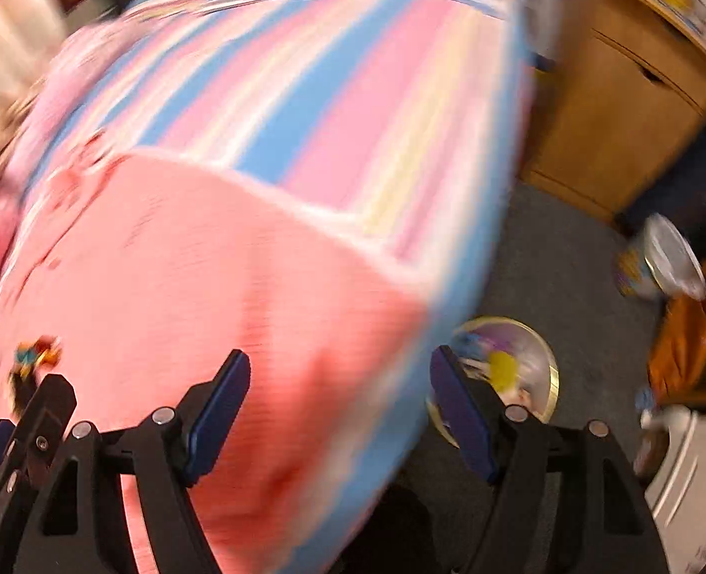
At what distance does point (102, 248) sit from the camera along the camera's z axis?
288 millimetres

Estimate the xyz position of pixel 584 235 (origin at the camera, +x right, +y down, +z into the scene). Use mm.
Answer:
(720, -152, 745)

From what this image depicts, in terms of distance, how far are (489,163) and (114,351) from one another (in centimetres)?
42.6

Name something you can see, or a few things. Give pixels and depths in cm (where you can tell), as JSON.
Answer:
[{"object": "wooden cabinet", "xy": [612, 112]}, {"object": "white box", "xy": [692, 472]}, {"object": "round bin", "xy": [507, 377], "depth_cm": 49.6}, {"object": "clear plastic container", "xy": [672, 262]}, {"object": "wrappers", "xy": [33, 362]}]

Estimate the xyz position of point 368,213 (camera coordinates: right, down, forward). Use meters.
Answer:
(0.012, -0.058, 0.238)

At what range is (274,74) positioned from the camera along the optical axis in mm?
322

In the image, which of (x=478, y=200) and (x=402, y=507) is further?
(x=402, y=507)

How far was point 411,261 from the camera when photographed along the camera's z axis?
230mm

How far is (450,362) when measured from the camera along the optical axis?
0.098m

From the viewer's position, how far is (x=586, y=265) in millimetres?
721

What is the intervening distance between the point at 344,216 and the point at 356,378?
0.124 metres

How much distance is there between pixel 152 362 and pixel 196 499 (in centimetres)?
12.6

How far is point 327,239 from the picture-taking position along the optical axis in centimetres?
22.3

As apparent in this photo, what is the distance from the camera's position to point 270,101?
30.2cm

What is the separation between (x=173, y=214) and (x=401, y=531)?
0.643m

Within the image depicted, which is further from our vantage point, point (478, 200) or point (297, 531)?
point (478, 200)

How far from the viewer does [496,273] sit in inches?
29.41
